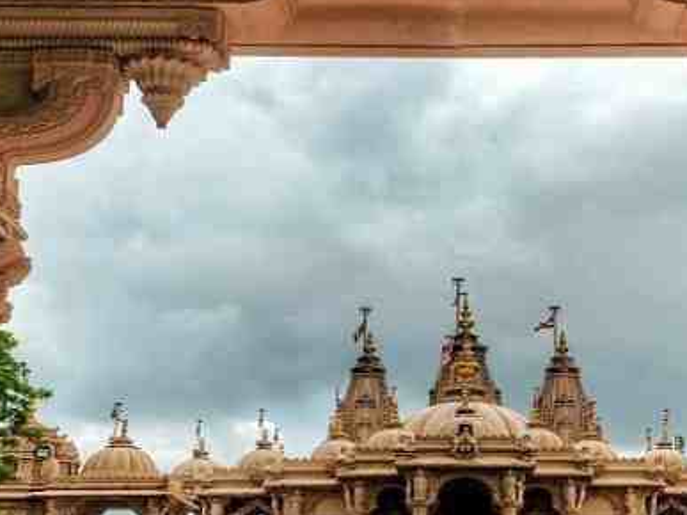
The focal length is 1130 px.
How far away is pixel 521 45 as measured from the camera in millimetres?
7352

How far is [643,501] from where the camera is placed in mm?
33571

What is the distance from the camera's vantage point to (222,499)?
37.2m

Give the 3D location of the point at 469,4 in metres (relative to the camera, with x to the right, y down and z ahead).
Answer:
(0.78, -1.54, 7.06)

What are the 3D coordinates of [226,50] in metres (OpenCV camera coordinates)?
(-0.66, -1.18, 6.77)

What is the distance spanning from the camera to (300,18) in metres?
7.18

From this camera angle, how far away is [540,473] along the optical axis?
30.8 meters

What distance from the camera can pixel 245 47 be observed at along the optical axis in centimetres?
733

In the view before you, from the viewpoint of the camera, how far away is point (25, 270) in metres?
6.54

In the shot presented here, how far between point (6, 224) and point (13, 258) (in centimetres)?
18

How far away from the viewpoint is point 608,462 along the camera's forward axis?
3360 centimetres

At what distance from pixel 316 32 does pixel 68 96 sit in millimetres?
1647

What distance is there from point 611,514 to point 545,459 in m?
4.15

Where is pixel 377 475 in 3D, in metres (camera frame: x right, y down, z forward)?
(0.95, 6.06, 31.23)

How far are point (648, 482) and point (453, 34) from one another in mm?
28559

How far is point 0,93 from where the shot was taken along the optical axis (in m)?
6.67

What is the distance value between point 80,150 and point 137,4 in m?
0.87
